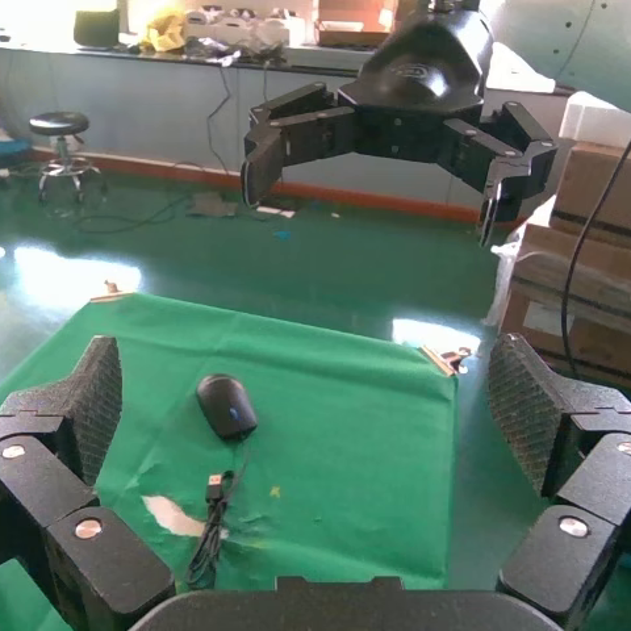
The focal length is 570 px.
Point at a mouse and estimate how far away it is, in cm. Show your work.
Position in the image: (224, 404)
Endpoints: (211, 375), (243, 438)
Size in pixels = √((243 - 211)² + (438 - 375)²) = 71 px
Physical size ≈ 8.9 cm
Depth = focal length · physical size / size in pixels = 570 · 8.9 / 71 = 71.5 cm
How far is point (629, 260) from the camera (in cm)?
113.0
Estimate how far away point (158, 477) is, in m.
0.626
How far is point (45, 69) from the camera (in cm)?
244.6
